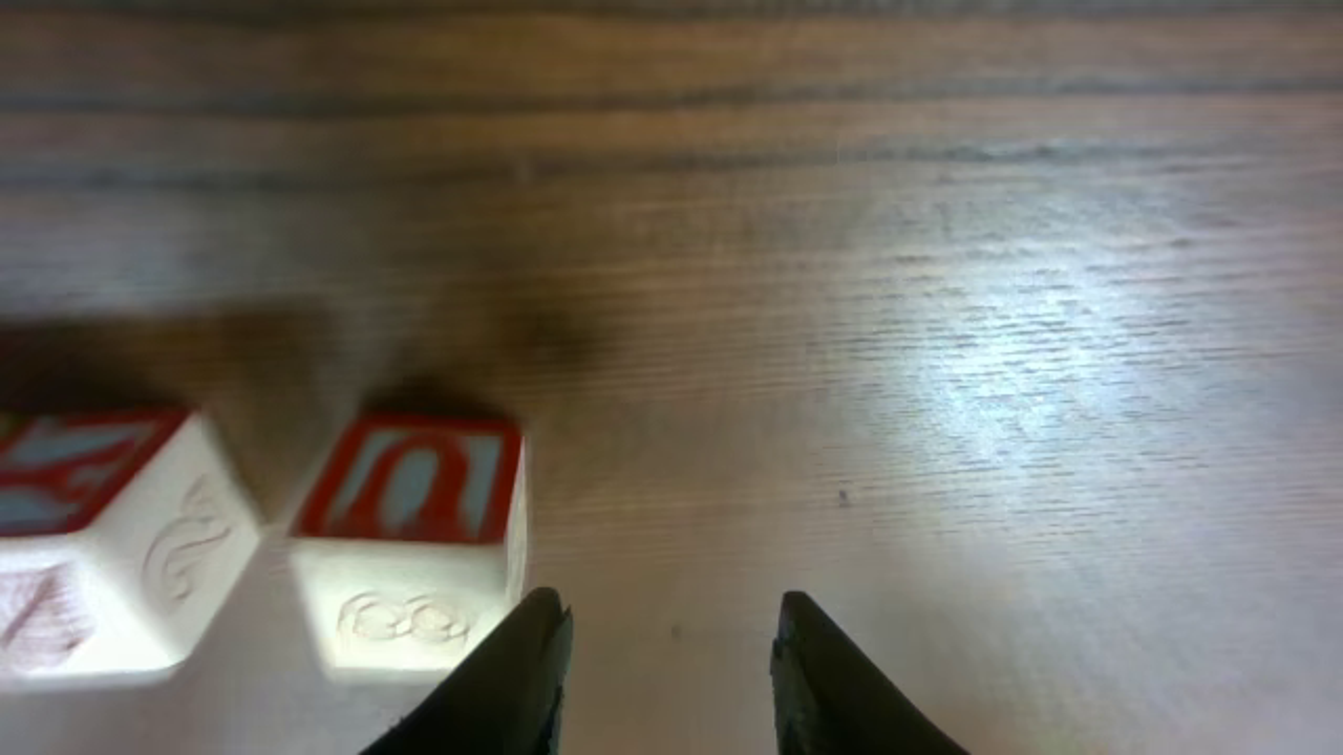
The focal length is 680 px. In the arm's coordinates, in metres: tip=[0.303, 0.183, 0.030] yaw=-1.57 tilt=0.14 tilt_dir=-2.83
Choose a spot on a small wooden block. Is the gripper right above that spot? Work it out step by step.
Small wooden block: pixel (408, 546)
Where the gripper would land: (656, 444)
Offset right in the image ≈ -0.036 m
Offset up in the image ≈ 0.008 m (measured in the arm's xy plane; from this camera angle, the point appears below the landing spot)
Image right, in the arm's axes = (cos(yaw), sin(yaw)) = (cos(-1.57), sin(-1.57)) = (0.001, -1.000)
Image up, in the arm's axes = (-sin(yaw), cos(yaw)) = (1.000, 0.001)
Move = offset right × image right + offset up × image up = -0.036 × (0.001, -1.000) + 0.008 × (1.000, 0.001) = (0.008, 0.036) m
Goal = tip + move = (0.303, 0.183) + (0.008, 0.036) = (0.311, 0.219) m
Length of the move = √(0.008² + 0.036²) = 0.037 m
Lined up (within 0.02 m)? 0.037 ≥ 0.02, so no
